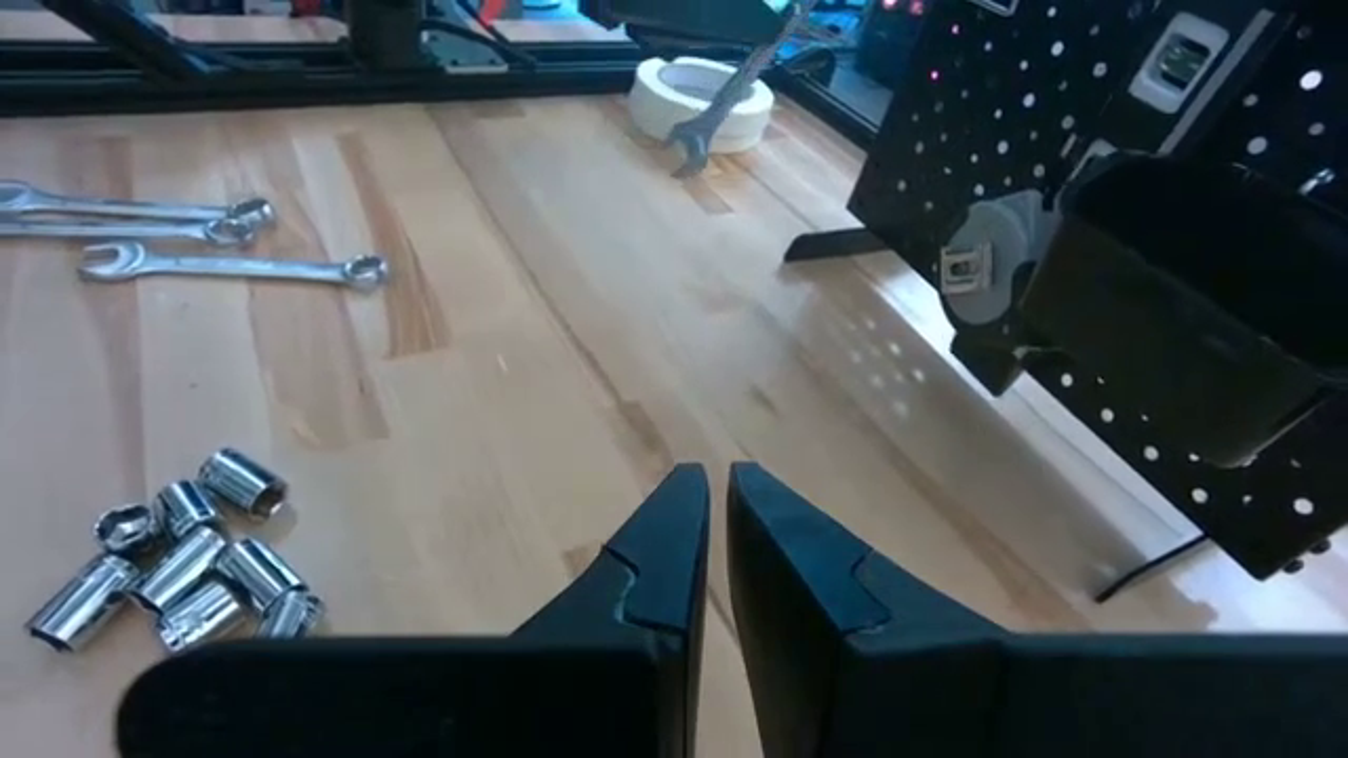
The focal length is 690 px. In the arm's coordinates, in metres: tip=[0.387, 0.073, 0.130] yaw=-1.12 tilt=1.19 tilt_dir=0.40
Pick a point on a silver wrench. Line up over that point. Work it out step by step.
Silver wrench: at (49, 203)
Going straight down, the gripper lands: below the picture
Gap right in the picture ≈ -0.325 m
Gap up in the picture ≈ 0.255 m
Picture right, in the arm's axes = (cos(yaw), sin(yaw)) = (cos(-1.12), sin(-1.12)) = (0.436, -0.900)
Picture up, in the arm's axes = (-sin(yaw), cos(yaw)) = (0.900, 0.436)
Move = gap right × picture right + gap up × picture up = -0.325 × (0.436, -0.900) + 0.255 × (0.900, 0.436) = (0.088, 0.404) m
Target = tip + move = (0.387, 0.073) + (0.088, 0.404) = (0.475, 0.477) m
Distance to move = √(0.088² + 0.404²) = 0.413 m
Lined up already (within 0.02 m)? 0.413 ≥ 0.02, so no
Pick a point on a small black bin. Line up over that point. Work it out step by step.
Small black bin: at (1186, 295)
Going straight down, the gripper lands: below the picture
Gap right in the picture ≈ 0.136 m
Gap up in the picture ≈ 0.086 m
Picture right, in the arm's axes = (cos(yaw), sin(yaw)) = (cos(-1.12), sin(-1.12)) = (0.436, -0.900)
Picture up, in the arm's axes = (-sin(yaw), cos(yaw)) = (0.900, 0.436)
Move = gap right × picture right + gap up × picture up = 0.136 × (0.436, -0.900) + 0.086 × (0.900, 0.436) = (0.137, -0.085) m
Target = tip + move = (0.387, 0.073) + (0.137, -0.085) = (0.524, -0.012) m
Distance to move = √(0.137² + (-0.085)²) = 0.161 m
Lined up already (within 0.02 m)? 0.161 ≥ 0.02, so no
